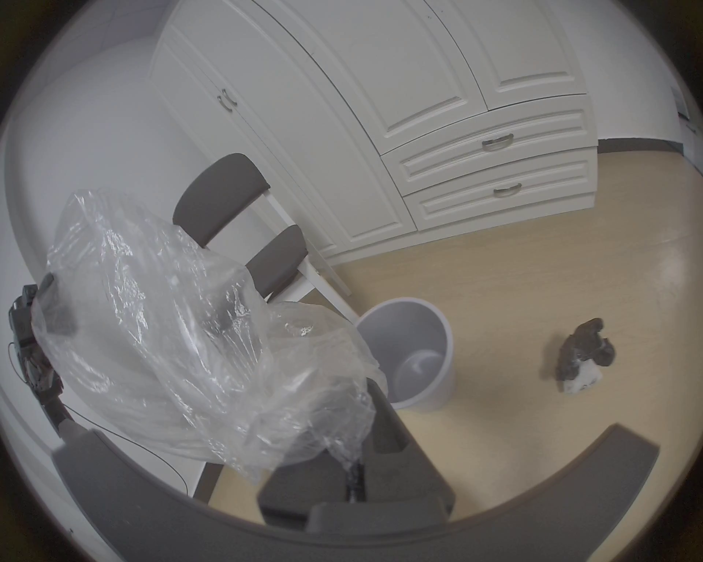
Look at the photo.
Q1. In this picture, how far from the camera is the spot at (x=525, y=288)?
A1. About 17.6 in.

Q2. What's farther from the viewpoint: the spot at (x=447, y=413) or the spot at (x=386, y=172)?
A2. That's the spot at (x=386, y=172).

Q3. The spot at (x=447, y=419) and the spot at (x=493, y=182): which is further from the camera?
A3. It's the spot at (x=493, y=182).

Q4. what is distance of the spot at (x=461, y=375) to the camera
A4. 16.6 in, roughly.

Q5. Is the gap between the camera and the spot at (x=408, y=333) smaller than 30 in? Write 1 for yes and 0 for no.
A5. 1

